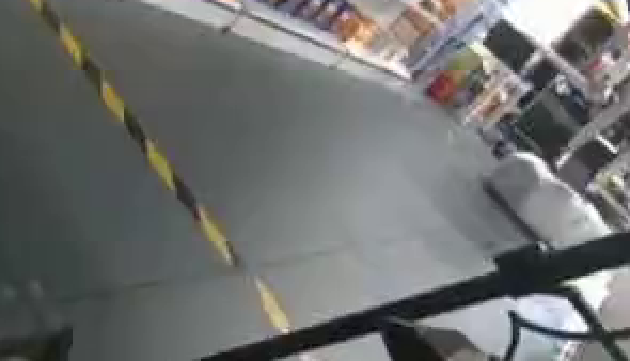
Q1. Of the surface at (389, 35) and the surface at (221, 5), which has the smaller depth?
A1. surface at (221, 5)

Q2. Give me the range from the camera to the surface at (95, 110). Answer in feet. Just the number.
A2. 4.4

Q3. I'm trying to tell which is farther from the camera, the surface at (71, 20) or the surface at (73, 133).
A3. surface at (71, 20)

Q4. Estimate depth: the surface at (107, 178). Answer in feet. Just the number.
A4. 3.9

